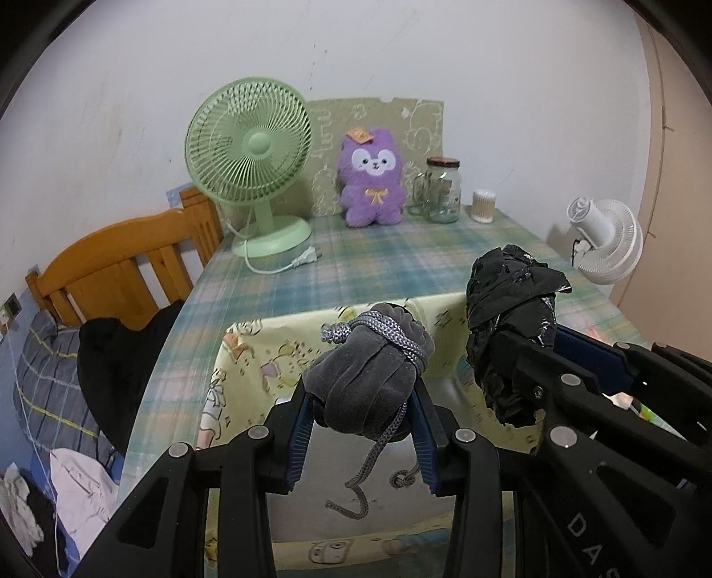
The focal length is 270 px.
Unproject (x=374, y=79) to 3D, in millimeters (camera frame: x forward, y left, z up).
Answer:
(437, -32, 506)

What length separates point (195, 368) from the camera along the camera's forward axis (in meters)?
0.28

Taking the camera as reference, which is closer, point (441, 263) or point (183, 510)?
point (183, 510)

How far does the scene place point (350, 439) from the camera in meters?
0.21

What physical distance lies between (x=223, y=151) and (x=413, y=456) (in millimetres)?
440

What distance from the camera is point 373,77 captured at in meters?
0.43

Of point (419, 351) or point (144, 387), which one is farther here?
point (144, 387)

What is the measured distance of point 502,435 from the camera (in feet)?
0.54

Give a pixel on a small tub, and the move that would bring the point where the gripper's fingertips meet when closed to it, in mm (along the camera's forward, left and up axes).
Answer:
(483, 207), offset (413, -282, 271)

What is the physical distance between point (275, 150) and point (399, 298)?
11.57 inches

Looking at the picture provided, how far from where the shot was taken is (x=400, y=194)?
1.760ft

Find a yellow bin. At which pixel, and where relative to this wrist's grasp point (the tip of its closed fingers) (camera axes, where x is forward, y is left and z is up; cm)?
[249,356], offset (5.9, 8.1, 0.2)

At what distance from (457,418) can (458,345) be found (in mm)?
63

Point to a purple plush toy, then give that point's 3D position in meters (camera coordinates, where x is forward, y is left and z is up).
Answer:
(372, 178), at (0.499, -0.026, 0.265)

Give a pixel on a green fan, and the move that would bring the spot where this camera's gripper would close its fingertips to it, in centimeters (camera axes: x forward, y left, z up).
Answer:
(249, 151), offset (19.7, 15.9, 26.8)

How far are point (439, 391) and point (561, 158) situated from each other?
2.798 ft

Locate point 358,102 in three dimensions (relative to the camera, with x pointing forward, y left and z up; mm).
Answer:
(470, 1, 458)

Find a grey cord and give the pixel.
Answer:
(392, 334)

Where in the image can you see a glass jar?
(443, 189)

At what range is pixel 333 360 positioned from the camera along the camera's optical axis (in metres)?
0.10

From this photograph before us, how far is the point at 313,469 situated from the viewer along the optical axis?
7.35 inches

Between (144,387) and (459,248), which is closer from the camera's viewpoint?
(459,248)

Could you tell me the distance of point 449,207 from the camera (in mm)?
537
